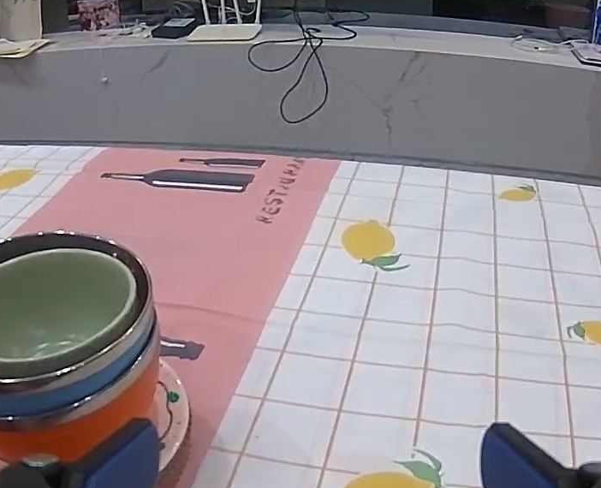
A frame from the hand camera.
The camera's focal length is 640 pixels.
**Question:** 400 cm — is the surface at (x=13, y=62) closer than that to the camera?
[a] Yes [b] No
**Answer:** [a]

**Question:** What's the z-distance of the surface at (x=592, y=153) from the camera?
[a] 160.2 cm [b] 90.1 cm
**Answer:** [a]

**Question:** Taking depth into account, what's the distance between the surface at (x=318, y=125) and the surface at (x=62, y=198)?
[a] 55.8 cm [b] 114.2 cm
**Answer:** [b]

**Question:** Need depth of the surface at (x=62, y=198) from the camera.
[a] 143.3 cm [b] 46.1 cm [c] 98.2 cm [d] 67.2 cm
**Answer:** [d]

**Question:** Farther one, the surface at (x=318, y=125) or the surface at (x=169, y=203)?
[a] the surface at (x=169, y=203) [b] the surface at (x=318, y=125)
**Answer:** [b]

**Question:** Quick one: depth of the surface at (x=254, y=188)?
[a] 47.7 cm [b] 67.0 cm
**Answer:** [b]

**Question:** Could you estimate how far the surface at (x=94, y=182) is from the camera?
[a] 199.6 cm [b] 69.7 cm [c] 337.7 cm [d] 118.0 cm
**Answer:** [b]

